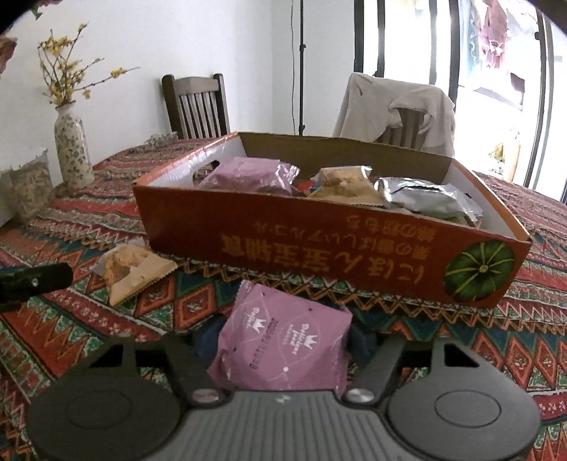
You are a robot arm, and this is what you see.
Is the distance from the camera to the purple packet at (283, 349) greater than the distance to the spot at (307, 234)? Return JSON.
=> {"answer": false}
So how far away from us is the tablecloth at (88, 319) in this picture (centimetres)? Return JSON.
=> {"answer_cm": 16.4}
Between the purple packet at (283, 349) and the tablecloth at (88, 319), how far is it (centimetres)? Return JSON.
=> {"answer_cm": 16.5}
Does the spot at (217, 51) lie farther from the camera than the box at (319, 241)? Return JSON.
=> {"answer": true}
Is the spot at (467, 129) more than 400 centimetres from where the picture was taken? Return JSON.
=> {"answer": false}
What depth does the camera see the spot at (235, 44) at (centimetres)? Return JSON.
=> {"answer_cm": 104.3}
